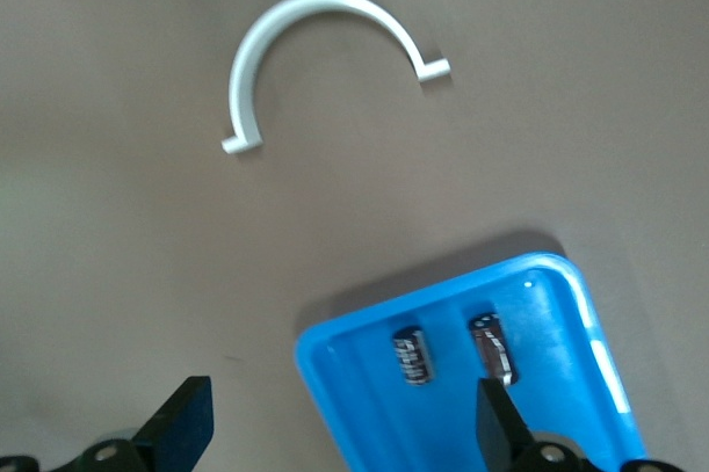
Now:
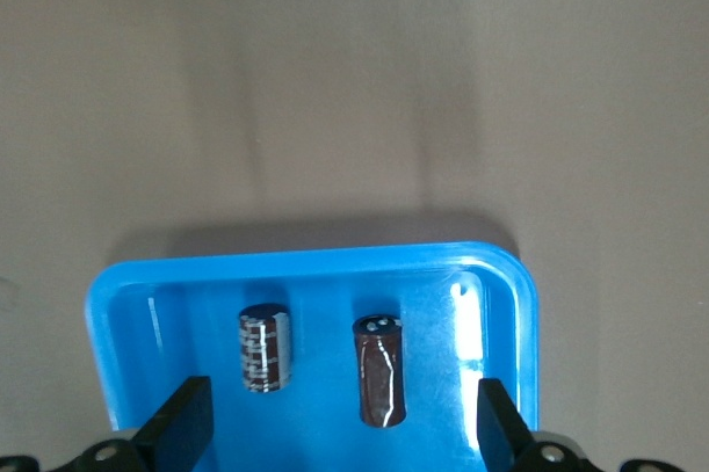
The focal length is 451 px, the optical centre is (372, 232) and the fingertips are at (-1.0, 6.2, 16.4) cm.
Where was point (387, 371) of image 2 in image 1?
[498, 350]
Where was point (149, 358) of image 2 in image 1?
[339, 383]
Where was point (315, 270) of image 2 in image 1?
[433, 299]
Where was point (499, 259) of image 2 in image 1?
[549, 259]
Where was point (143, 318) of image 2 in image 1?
[328, 359]
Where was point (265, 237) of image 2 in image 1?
[391, 286]
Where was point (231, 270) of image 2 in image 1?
[376, 314]
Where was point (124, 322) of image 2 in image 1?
[320, 365]
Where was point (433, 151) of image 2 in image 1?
[485, 199]
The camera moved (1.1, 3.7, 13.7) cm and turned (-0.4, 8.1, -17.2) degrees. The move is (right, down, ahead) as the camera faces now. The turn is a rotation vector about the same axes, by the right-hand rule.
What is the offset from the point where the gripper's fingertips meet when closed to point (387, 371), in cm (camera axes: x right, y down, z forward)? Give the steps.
Same point in image 1: (498, 350)
Lens distortion: small
Corrected for the turn = (498, 350) rotated by (0.4, -8.1, 17.2) degrees = (394, 366)
Shift in x = 394 − 387 = 7 px, too small to triangulate
Depth by eye ≈ 25.3 cm
Right of the camera = (x − centre x) × depth / focal length = (387 − 372) × 25.3 / 451 = 0.8 cm
Down from the camera = (y − centre y) × depth / focal length = (371 − 232) × 25.3 / 451 = 7.8 cm
From the fingertips = (right, down, depth) − fingertips = (0.8, 7.8, 25.3) − (-1.0, 6.2, 16.4) = (1.8, 1.6, 8.9) cm
Between the fingers? no
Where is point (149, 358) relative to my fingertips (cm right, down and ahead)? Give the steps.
Same point in image 1: (339, 383)
Lens distortion: small
Corrected for the turn = (339, 383) rotated by (0.4, -8.1, 17.2) degrees = (231, 357)
Shift in x = 231 − 149 = 82 px
Pixels from centre = 231 − 372 = -141 px
Depth = (focal length × move right − pixels from centre × move ahead) / shift = (451 × 1.1 − (-141) × 13.7) / 82 = (496.1 − (-1931.7)) / 82 = 2427.8 / 82 = 29.6 cm
Right of the camera ≈ -14.8 cm
Down from the camera ≈ 8.4 cm
From the fingertips = (right, down, depth) − fingertips = (-14.8, 8.4, 29.6) − (-1.0, 6.2, 16.4) = (-13.8, 2.2, 13.2) cm
Between the fingers? no
